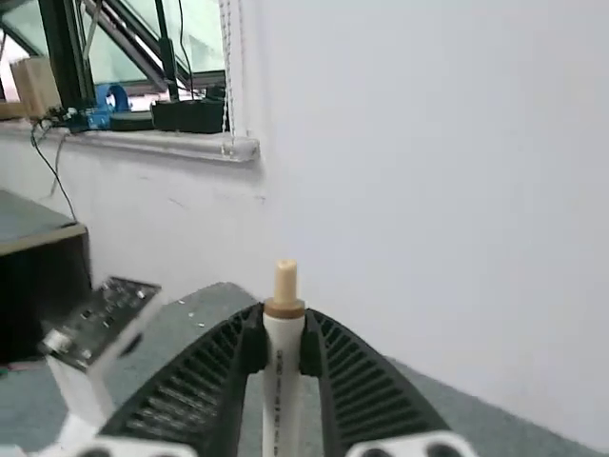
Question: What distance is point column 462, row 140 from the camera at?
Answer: 449mm

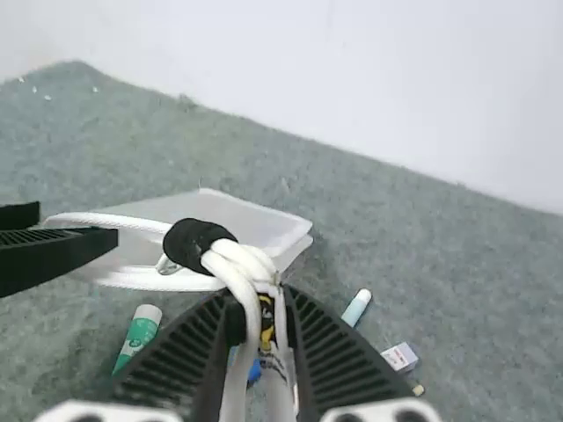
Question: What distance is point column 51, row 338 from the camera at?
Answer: 310mm

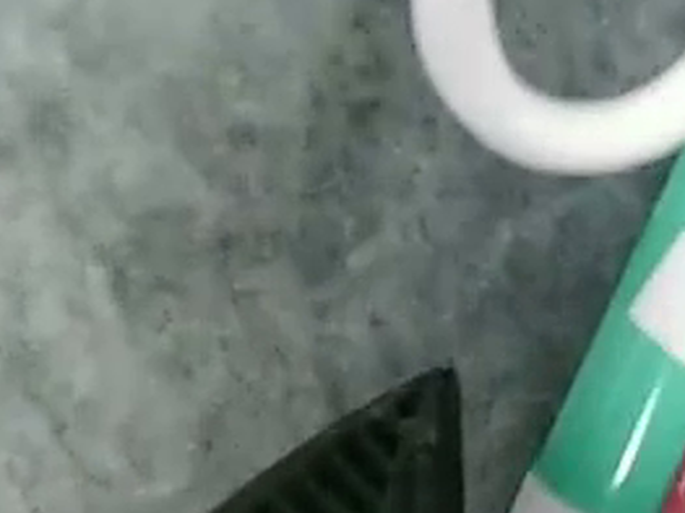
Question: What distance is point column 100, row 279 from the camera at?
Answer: 144mm

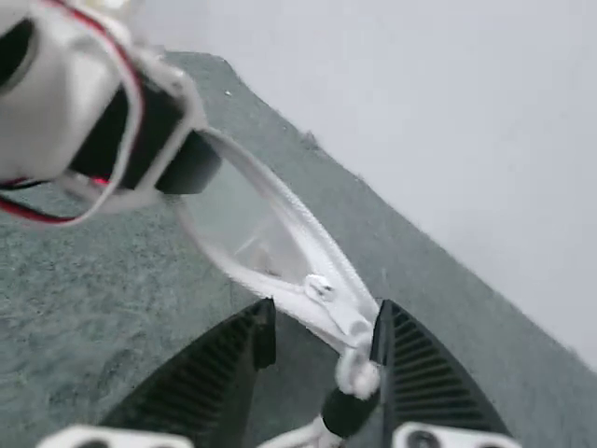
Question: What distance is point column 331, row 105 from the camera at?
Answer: 585mm

